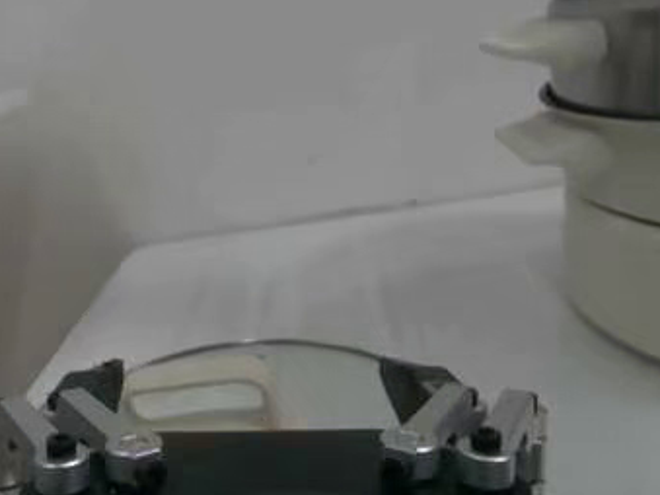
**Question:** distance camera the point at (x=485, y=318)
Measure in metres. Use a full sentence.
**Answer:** From the viewpoint of this photo, the point at (x=485, y=318) is 0.482 metres away.

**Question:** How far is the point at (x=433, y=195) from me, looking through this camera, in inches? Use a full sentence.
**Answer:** From where the picture was taken, the point at (x=433, y=195) is about 29.1 inches away.

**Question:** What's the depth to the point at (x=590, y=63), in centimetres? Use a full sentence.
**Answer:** The depth of the point at (x=590, y=63) is 36.0 centimetres.

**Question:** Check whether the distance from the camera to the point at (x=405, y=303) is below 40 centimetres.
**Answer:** No

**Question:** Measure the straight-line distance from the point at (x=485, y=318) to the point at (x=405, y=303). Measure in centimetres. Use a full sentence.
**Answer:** In the real scene, the point at (x=485, y=318) and the point at (x=405, y=303) are separated by 6.4 centimetres, point to point.

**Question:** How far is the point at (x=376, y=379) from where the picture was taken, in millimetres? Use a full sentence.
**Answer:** The range from the camera to the point at (x=376, y=379) is 423 millimetres.

